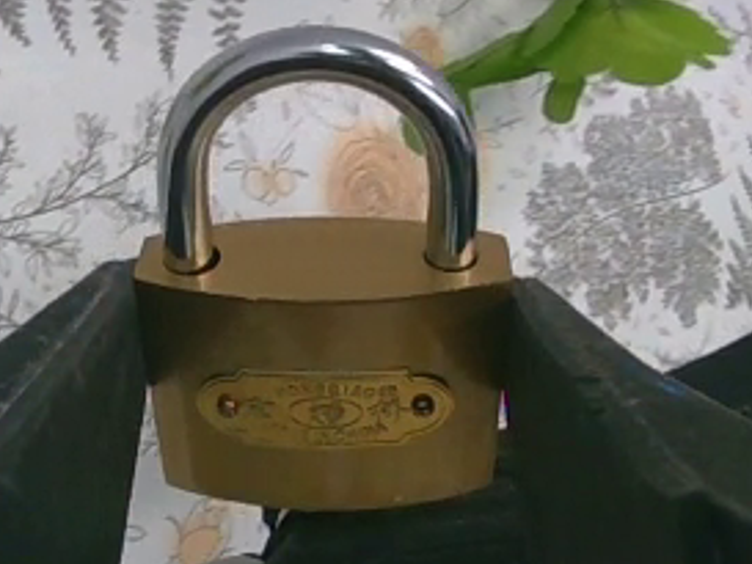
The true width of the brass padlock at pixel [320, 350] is 0.047 metres.
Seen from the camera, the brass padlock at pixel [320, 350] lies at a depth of 0.128 metres.
